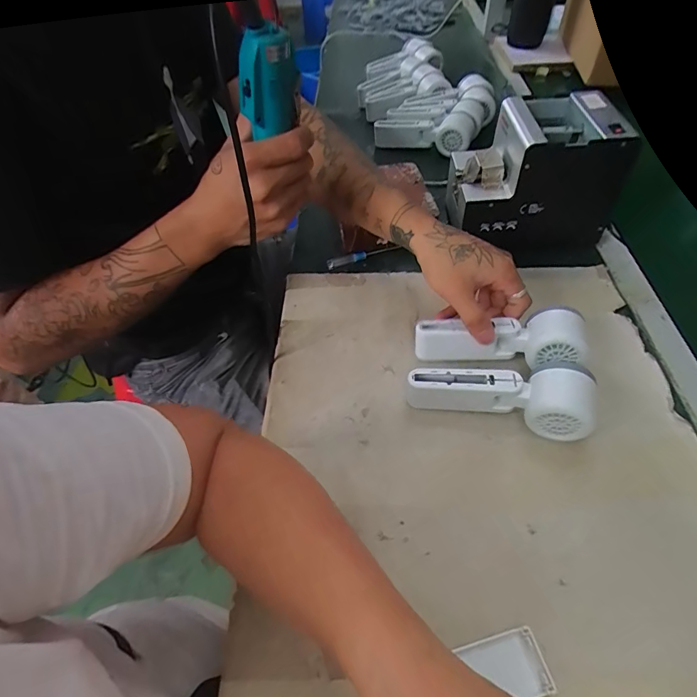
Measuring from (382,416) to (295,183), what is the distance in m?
0.232

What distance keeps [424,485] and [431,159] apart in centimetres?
58.2

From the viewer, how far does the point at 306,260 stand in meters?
0.617

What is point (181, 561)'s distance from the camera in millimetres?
1014

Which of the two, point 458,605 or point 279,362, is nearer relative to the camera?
point 458,605

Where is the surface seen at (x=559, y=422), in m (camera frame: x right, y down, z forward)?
(0.185, 0.065, 0.381)

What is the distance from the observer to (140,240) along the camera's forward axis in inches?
16.08

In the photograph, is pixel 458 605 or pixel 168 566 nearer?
pixel 458 605

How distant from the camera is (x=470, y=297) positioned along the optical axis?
41.8 centimetres

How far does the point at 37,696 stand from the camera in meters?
0.163

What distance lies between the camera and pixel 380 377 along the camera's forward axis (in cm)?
45.5

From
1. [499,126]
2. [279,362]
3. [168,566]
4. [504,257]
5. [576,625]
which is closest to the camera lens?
[576,625]

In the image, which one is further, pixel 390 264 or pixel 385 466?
pixel 390 264

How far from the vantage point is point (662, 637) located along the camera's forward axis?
30.7 cm

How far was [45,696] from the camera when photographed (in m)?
0.166

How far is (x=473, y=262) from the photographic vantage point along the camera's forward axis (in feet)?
1.385

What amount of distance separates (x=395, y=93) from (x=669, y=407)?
2.261ft

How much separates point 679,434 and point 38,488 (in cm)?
48.1

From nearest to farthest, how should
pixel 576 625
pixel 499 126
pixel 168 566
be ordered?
1. pixel 576 625
2. pixel 499 126
3. pixel 168 566

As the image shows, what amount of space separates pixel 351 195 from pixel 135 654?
47.0cm

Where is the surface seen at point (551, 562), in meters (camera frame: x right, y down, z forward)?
(0.159, 0.169, 0.341)

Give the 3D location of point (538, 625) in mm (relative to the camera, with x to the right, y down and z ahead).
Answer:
(137, 200, 312)

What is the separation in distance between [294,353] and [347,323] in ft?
0.243
